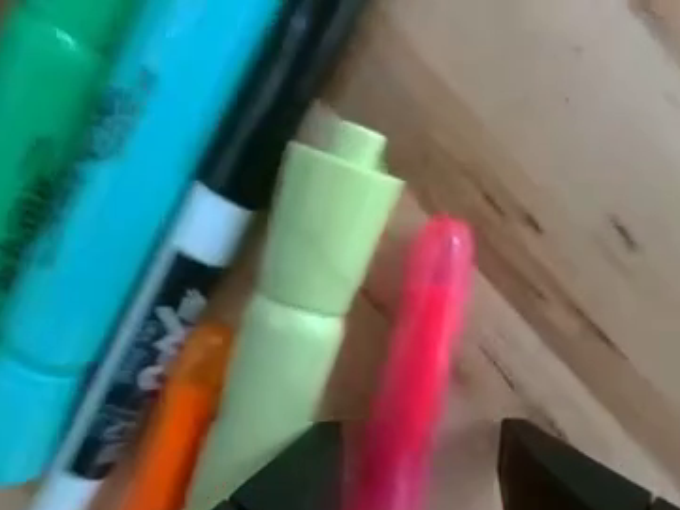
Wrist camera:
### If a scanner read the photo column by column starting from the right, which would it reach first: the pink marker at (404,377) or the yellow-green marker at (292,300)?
the pink marker

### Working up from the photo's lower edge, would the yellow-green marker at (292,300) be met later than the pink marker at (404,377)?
yes

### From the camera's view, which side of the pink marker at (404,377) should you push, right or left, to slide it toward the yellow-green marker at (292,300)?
right

